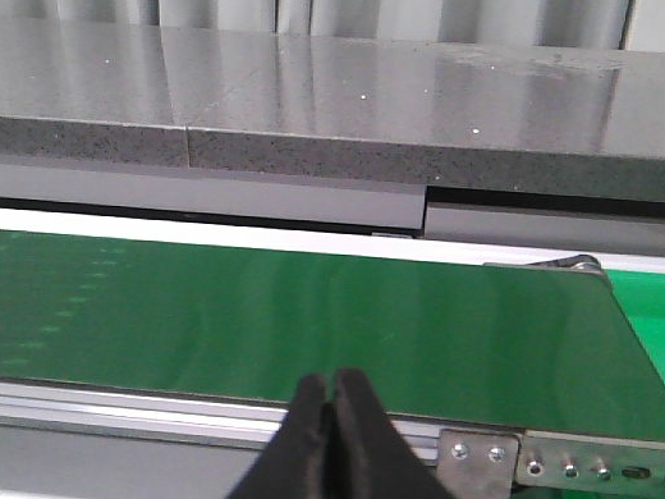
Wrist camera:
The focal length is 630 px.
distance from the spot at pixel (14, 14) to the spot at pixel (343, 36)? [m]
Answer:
roughly 0.631 meters
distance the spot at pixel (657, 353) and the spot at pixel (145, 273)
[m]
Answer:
They're about 0.351 meters apart.
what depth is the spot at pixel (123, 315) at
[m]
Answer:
Close to 0.341 meters.
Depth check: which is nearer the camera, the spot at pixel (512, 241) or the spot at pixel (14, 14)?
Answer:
the spot at pixel (512, 241)
